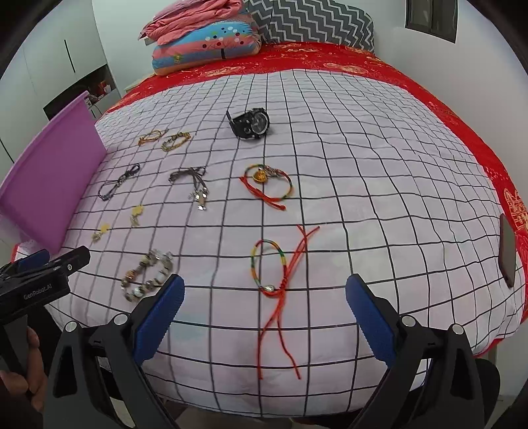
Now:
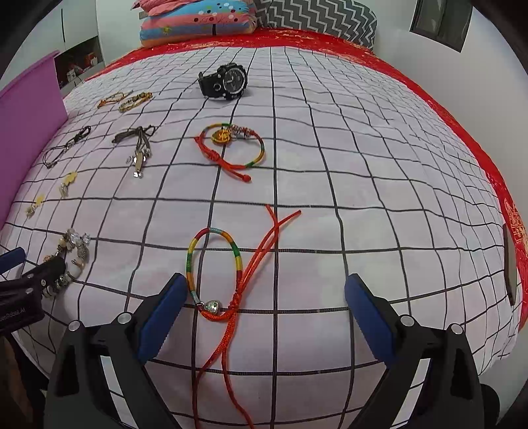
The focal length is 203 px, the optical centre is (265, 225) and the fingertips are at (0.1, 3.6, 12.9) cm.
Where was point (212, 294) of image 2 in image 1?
[268, 281]
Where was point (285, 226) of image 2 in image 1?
[311, 237]
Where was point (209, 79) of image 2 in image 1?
[239, 124]
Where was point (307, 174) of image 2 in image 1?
[323, 200]
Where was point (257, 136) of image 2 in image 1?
[285, 175]
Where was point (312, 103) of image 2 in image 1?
[323, 135]
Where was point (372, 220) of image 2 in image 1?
[368, 228]
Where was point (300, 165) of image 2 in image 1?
[317, 193]
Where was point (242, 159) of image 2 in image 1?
[277, 193]
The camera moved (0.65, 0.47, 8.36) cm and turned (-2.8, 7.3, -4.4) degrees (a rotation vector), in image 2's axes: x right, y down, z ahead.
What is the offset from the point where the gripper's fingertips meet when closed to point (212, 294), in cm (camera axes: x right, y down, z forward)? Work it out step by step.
In image 1: (268, 281)
Lens distortion: too large to triangulate
Depth ≈ 11.3 cm
Right of the camera ≈ -3.1 cm
Down from the camera ≈ 4.1 cm
From the fingertips = (right, down, depth) − fingertips = (-3.1, 4.1, 11.3) − (0.1, 3.6, 12.9) = (-3.2, 0.5, -1.6) cm
If I closed now, would that point be between the fingertips? maybe
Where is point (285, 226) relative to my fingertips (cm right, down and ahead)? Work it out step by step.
In image 1: (311, 237)
Lens distortion: small
Corrected for the turn = (311, 237) rotated by (2.8, -7.3, 4.4) degrees = (284, 229)
Parallax in y = 229 − 226 = 3 px, too small to triangulate
Depth ≈ 14.1 cm
Right of the camera = (x − centre x) × depth / focal length = (285 − 265) × 14.1 / 203 = 1.4 cm
Down from the camera = (y − centre y) × depth / focal length = (226 − 225) × 14.1 / 203 = 0.1 cm
From the fingertips = (right, down, depth) − fingertips = (1.4, 0.1, 14.1) − (0.1, 3.6, 12.9) = (1.3, -3.5, 1.2) cm
If I closed now, would that point be between the fingertips? no
